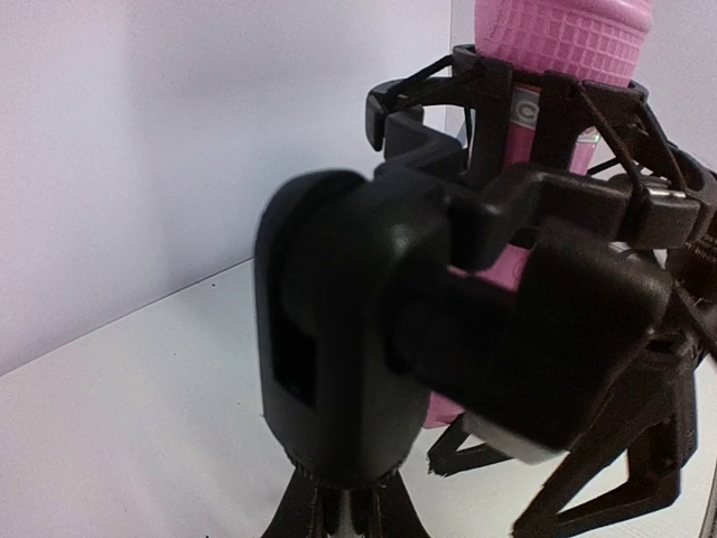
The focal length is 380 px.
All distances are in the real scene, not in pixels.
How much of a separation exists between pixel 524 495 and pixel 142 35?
653 millimetres

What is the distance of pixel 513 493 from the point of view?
0.912 feet

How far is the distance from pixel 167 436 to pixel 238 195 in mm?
374

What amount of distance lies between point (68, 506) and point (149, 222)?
37.8cm

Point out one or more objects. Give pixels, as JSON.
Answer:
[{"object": "microphone", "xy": [560, 38]}]

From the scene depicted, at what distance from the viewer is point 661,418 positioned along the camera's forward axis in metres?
0.09

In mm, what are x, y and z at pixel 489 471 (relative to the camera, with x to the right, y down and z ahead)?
(130, 192, 300)

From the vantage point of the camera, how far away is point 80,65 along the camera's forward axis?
13.16 inches

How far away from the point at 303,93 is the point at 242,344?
40.2 cm

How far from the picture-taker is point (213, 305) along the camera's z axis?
50.8 centimetres

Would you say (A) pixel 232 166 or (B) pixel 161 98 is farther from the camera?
(A) pixel 232 166

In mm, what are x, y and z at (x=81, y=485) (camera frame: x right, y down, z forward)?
(-260, 218, 265)

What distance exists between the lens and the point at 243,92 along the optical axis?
1.665 feet

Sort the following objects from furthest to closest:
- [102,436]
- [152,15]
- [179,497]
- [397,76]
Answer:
[397,76] > [152,15] > [102,436] > [179,497]

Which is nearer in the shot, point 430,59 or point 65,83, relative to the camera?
point 65,83

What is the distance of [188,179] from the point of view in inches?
19.96

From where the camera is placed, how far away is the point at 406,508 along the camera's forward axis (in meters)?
0.06

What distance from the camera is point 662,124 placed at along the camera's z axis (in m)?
0.51
